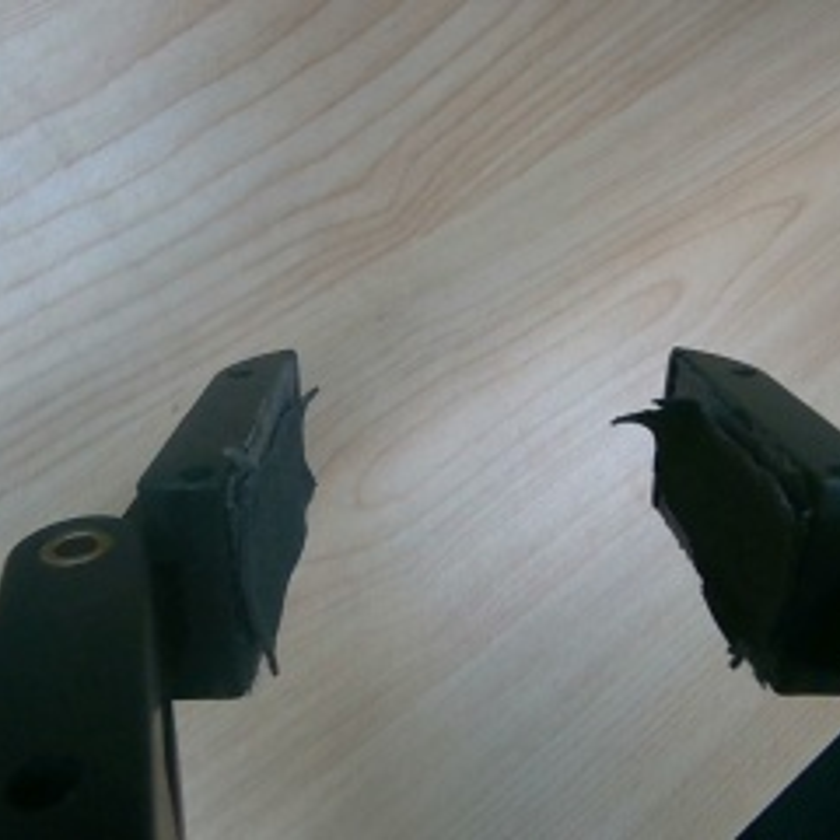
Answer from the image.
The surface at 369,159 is 0.000 meters above the tabletop.
